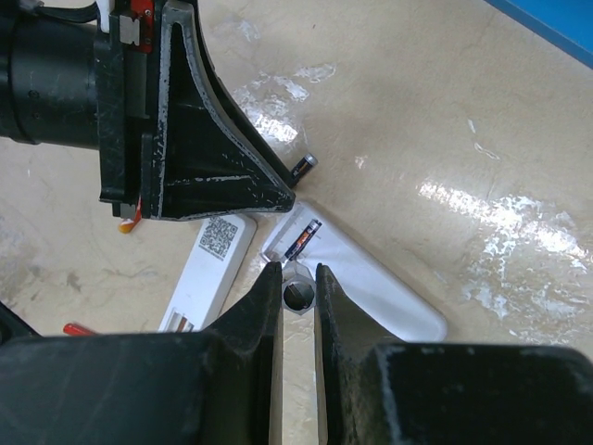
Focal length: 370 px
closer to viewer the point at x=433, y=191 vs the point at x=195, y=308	the point at x=433, y=191
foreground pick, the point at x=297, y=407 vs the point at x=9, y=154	the point at x=297, y=407
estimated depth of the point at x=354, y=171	26cm
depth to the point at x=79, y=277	35cm
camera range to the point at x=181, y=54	14cm
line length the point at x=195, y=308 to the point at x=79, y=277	16cm
